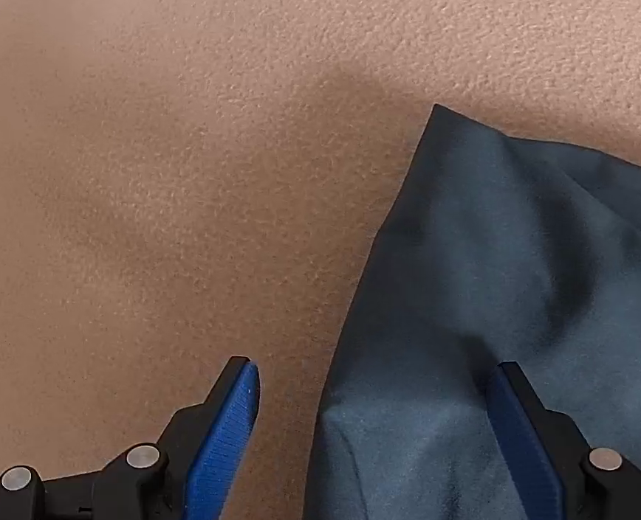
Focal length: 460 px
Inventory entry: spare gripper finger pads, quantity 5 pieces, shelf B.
Prompt: Compute the depth of the spot at x=604, y=170 in camera coordinates.
Response: About 4.5 in.

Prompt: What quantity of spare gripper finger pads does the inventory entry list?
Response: The entry lists 5 pieces.

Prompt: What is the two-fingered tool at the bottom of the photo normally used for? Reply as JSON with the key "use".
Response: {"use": "gripping and picking up objects"}

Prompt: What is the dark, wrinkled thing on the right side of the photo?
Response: It is a piece of dark blue-grey fabric or similar thin, flexible material.

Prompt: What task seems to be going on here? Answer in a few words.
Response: Handling a piece of cloth

